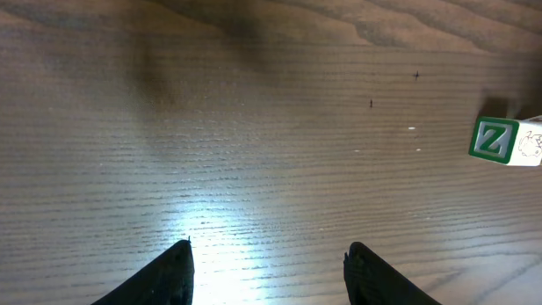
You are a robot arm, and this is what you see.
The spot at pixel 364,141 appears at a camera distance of 19cm.
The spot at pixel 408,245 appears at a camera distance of 22cm.
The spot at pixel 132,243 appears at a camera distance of 16cm.
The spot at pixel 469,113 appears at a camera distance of 21cm.
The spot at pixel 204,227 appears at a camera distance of 17cm.
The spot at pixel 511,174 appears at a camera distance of 24cm.
